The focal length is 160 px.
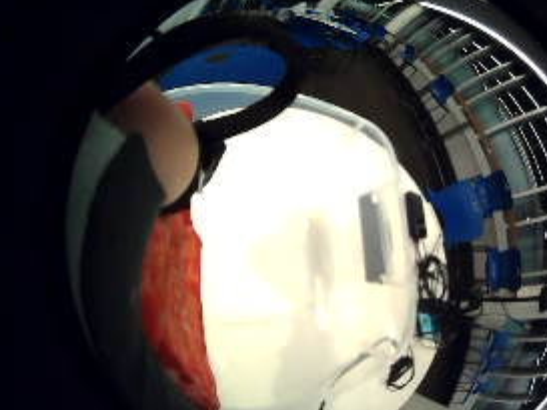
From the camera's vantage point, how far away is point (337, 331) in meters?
0.239

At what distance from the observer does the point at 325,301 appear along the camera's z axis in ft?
0.853

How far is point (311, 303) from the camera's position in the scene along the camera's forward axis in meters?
0.256

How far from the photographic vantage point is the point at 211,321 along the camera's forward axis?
0.725 ft

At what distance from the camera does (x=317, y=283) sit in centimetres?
27.1

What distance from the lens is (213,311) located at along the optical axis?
0.228 metres
